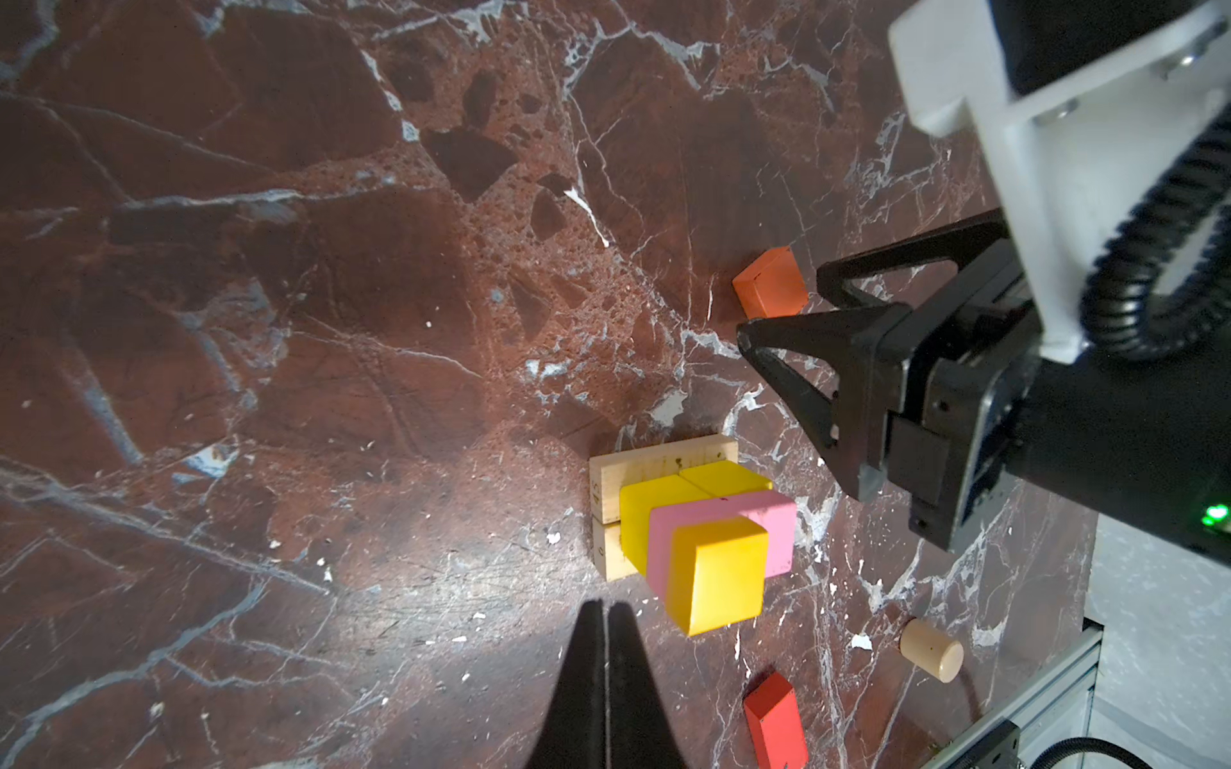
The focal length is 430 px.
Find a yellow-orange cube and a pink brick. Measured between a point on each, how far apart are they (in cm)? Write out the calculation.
Yellow-orange cube: pixel (715, 583), depth ≈ 13.9 cm
Pink brick: pixel (767, 508), depth ≈ 16.7 cm
Difference in the image plane ≈ 3.0 cm
Depth difference = 16.7 − 13.9 = 2.8 cm
Distance = √(difference in the image plane² + depth difference²) = √(3.0² + 2.8²) = 4.1 cm
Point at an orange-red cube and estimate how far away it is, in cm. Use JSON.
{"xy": [771, 709], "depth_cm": 25.6}
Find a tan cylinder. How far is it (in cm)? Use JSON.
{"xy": [929, 647], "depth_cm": 31.7}
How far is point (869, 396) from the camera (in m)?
0.132
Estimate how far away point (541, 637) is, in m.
0.199
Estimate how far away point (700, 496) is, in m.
0.177
